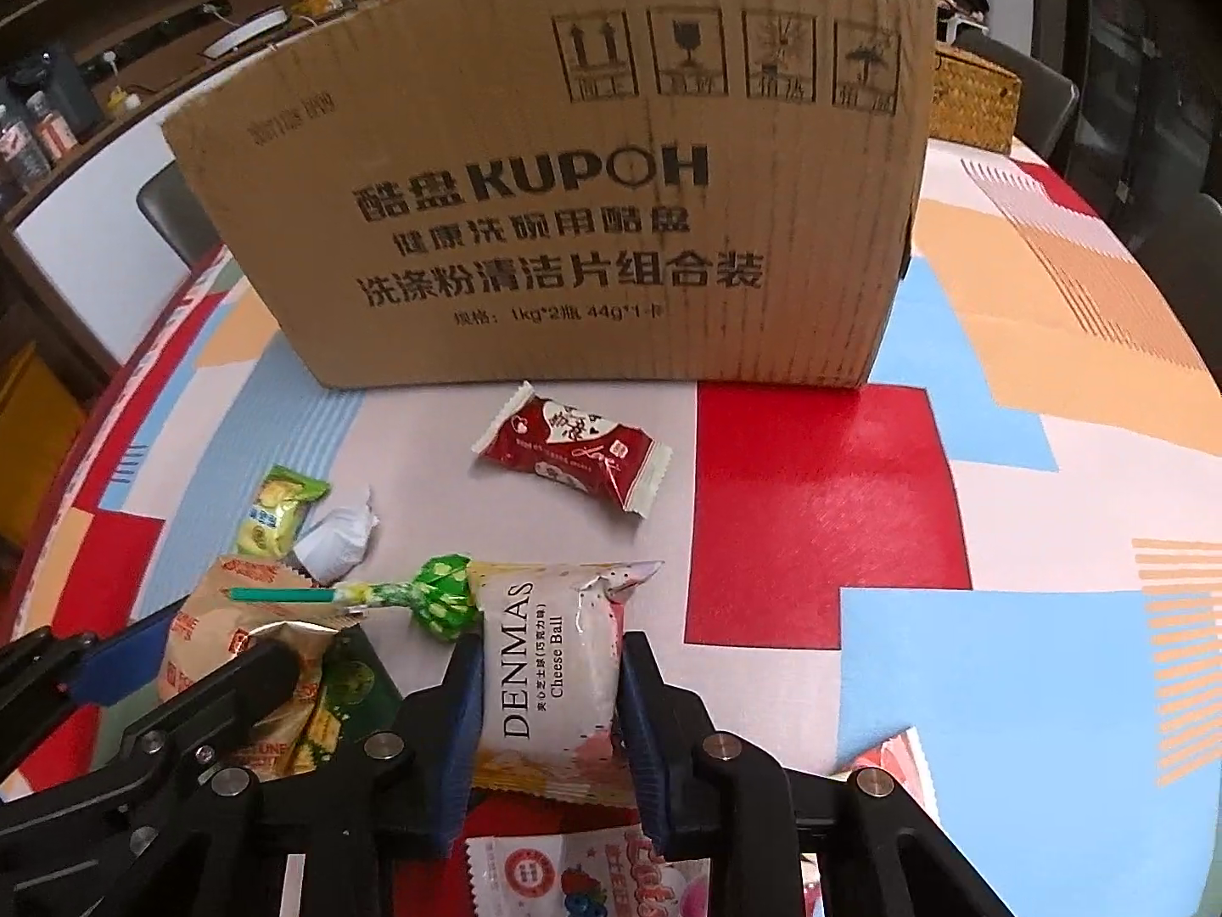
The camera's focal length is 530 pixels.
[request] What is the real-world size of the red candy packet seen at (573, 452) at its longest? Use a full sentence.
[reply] The actual length of the red candy packet seen at (573, 452) is close to 0.06 metres.
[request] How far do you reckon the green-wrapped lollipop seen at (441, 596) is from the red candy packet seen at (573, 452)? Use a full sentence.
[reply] Measured in 3D, the distance from the green-wrapped lollipop seen at (441, 596) to the red candy packet seen at (573, 452) is 0.06 metres.
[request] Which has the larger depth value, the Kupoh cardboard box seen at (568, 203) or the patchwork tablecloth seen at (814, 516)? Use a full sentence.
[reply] Seen from the camera, of the Kupoh cardboard box seen at (568, 203) and the patchwork tablecloth seen at (814, 516) the further one is the patchwork tablecloth.
